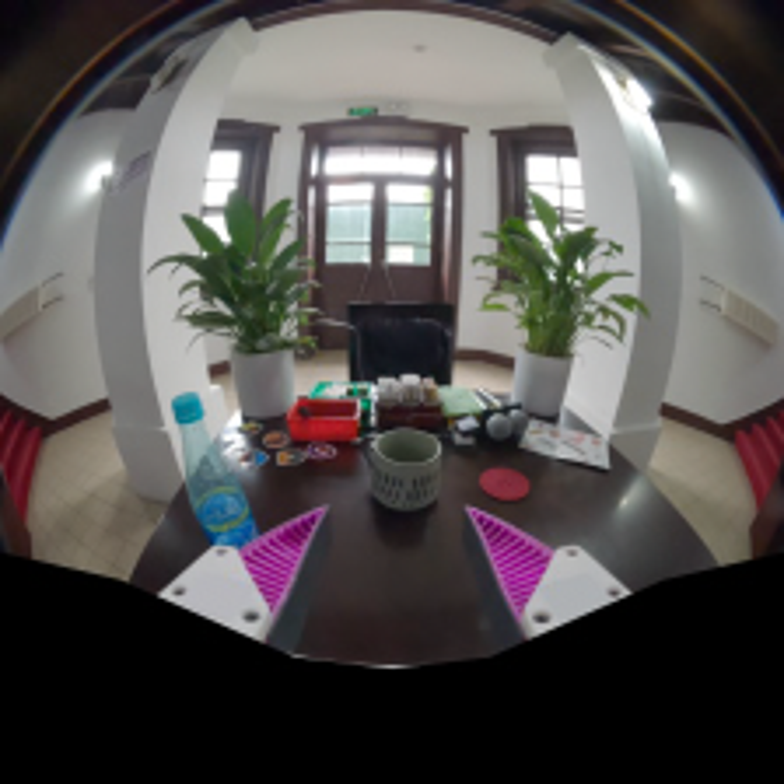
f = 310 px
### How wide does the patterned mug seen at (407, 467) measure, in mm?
around 97 millimeters

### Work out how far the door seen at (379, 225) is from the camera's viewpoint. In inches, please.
around 128.1 inches

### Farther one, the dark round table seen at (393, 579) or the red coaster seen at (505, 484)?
the red coaster

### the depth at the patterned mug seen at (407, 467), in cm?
around 38.8 centimeters

